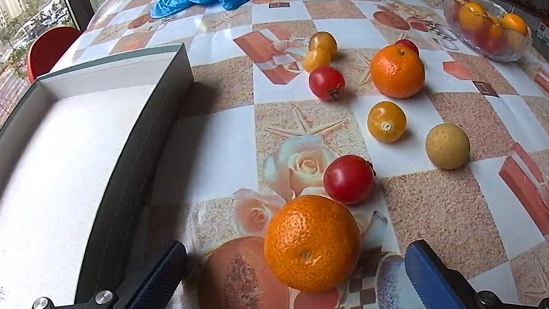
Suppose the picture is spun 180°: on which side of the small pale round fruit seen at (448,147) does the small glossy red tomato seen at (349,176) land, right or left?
right

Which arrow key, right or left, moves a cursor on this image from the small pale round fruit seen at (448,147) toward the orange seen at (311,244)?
left

